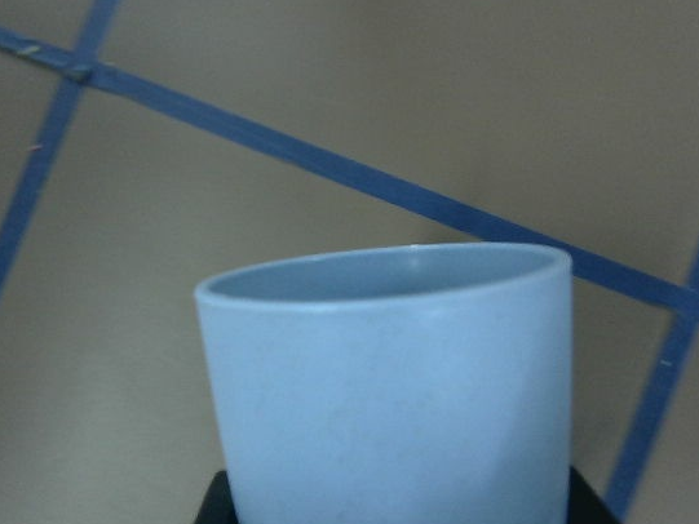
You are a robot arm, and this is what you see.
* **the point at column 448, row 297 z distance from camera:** 10.5 centimetres
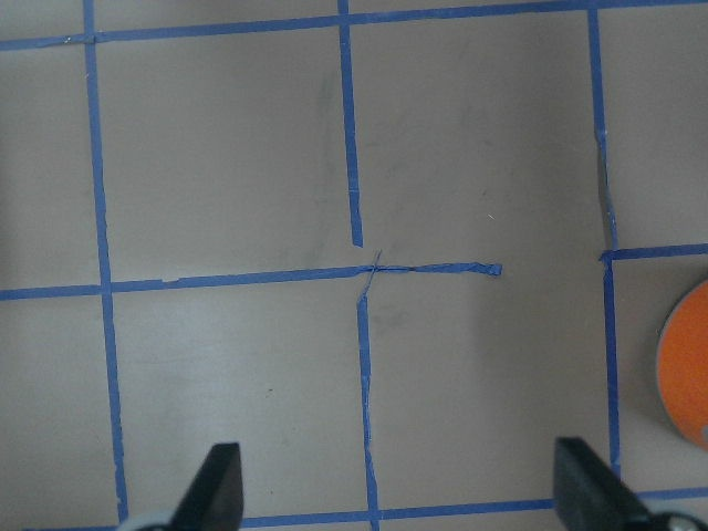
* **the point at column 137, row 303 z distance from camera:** 49.3 centimetres
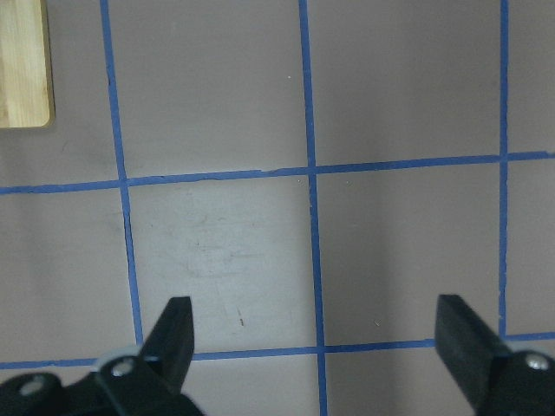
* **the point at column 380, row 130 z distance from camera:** 50.0 centimetres
